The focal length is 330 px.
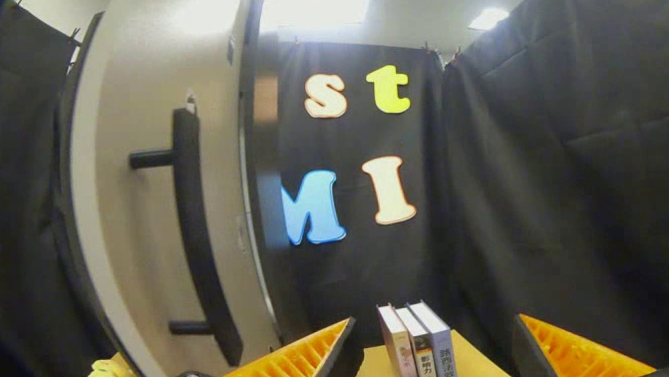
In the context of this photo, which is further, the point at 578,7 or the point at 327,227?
the point at 327,227

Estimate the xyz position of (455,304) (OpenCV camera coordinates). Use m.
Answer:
(0.462, 0.553, 1.193)

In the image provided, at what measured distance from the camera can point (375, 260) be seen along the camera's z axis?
124.6cm

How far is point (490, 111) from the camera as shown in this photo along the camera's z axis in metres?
1.118

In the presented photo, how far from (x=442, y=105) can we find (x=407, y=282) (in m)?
0.972

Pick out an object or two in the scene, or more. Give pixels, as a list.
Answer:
- long black bar handle [198, 232]
- tall pale cabinet door [145, 212]

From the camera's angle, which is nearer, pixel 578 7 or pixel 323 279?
pixel 578 7

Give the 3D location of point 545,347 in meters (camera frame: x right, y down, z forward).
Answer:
(0.076, 0.074, 0.094)

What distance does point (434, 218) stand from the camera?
1306 mm

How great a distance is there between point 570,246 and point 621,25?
26.56 inches

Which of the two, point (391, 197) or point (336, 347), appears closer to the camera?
point (336, 347)

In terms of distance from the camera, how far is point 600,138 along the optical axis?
56.0 centimetres

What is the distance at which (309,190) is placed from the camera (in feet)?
4.373

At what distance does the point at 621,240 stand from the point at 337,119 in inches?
47.92

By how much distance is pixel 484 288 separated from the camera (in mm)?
1013

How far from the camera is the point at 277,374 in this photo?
101mm

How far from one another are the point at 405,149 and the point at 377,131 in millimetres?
156

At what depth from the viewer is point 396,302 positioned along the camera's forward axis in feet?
3.904
